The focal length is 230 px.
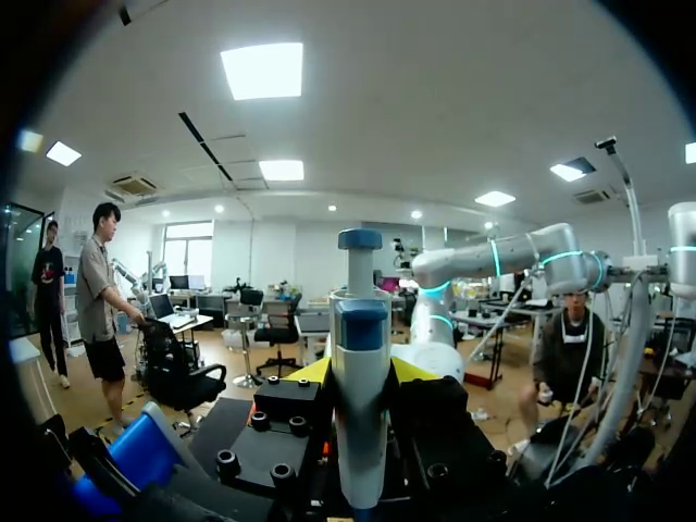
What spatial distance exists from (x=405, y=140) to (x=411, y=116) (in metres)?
0.443

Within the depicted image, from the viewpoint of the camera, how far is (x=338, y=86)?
140.6 cm

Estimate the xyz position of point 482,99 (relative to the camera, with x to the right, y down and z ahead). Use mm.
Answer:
(1061, -1483, 1354)

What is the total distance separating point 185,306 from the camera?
411.6cm

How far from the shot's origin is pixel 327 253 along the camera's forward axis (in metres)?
5.238

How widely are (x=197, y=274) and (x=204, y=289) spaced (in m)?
0.474

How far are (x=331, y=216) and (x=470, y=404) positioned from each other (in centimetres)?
457.0

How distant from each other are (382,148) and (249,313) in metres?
2.405

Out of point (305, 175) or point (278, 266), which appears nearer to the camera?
point (305, 175)

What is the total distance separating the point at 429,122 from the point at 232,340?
12.902ft

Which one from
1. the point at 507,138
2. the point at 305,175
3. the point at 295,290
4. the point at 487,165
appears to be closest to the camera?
the point at 507,138

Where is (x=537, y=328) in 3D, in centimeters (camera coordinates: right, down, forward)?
(237.4, 75.7, 232.3)

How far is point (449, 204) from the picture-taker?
14.249ft

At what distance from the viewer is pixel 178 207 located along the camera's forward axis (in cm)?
342.1

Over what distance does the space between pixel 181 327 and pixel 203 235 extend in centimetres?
422.1

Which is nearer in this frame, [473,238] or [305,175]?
[305,175]

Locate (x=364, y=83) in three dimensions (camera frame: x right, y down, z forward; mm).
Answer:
(48, -1486, 1369)

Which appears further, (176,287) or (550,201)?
(176,287)

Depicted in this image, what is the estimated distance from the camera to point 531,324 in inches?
170.54

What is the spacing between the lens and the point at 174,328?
1390mm

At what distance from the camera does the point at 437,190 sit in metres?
3.729

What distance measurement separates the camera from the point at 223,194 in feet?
10.919

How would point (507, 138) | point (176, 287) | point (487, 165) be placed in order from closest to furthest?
point (507, 138) < point (487, 165) < point (176, 287)
